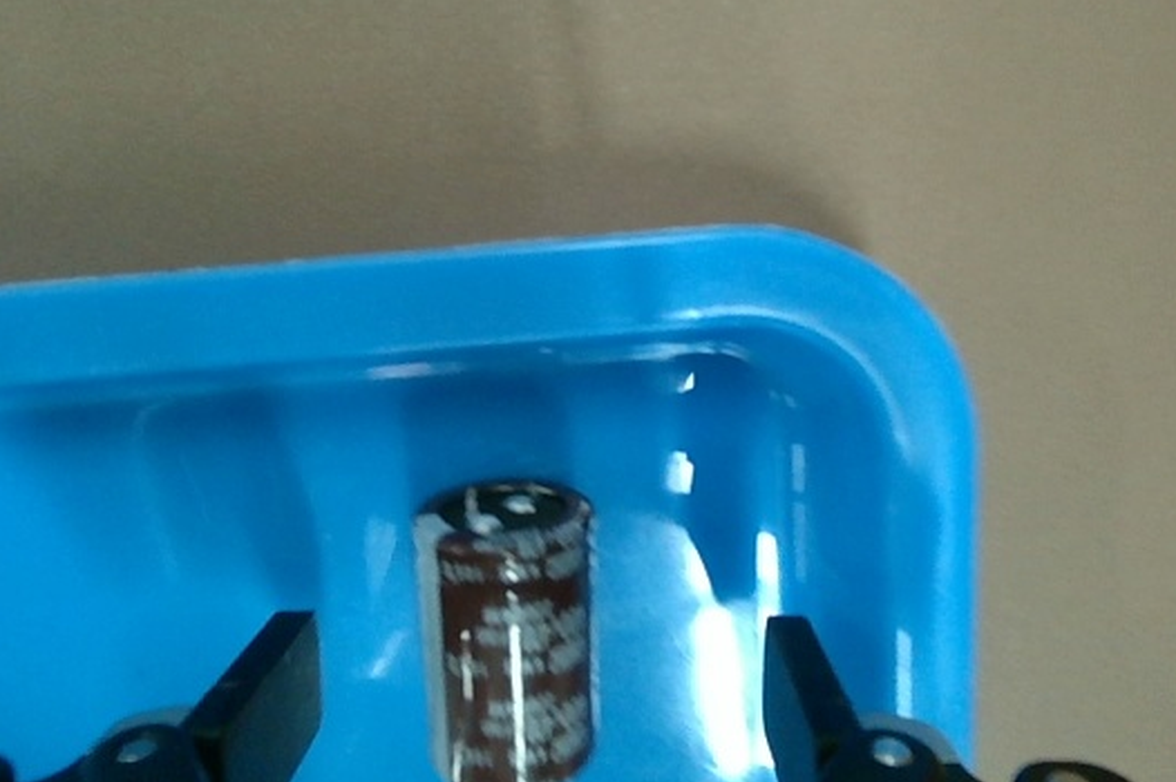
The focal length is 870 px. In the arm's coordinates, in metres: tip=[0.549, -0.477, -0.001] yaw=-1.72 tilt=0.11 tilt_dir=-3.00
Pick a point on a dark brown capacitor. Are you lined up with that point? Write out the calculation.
Dark brown capacitor: pixel (515, 637)
Going straight down, the gripper lands at: (540, 672)
Gap right in the image: about -0.003 m
Gap up in the image: about 0.022 m
Image right, in the arm's axes = (cos(yaw), sin(yaw)) = (cos(-1.72), sin(-1.72)) = (-0.149, -0.989)
Image up, in the arm's axes = (-sin(yaw), cos(yaw)) = (0.989, -0.149)
Move = gap right * image right + gap up * image up = -0.003 * (-0.149, -0.989) + 0.022 * (0.989, -0.149) = (0.022, 0.000) m
Target = tip + move = (0.549, -0.477) + (0.022, 0.000) = (0.571, -0.477) m
Length of the move = sqrt(0.022^2 + 0.000^2) = 0.022 m
Lined up (within 0.02 m)? 0.022 >= 0.02, so no
